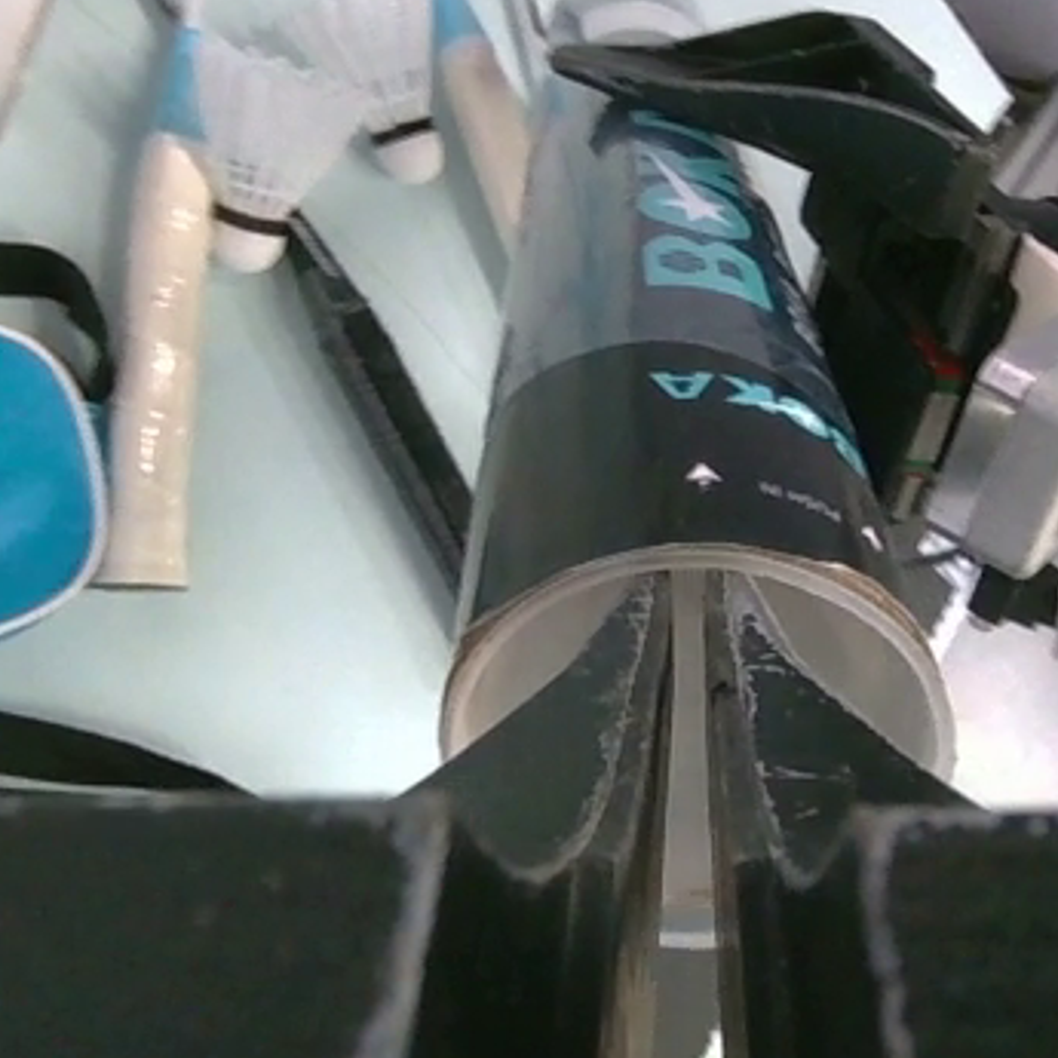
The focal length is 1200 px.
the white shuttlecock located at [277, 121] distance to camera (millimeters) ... 431
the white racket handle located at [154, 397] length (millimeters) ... 159
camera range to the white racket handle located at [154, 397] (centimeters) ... 40
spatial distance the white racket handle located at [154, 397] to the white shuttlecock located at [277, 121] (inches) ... 4
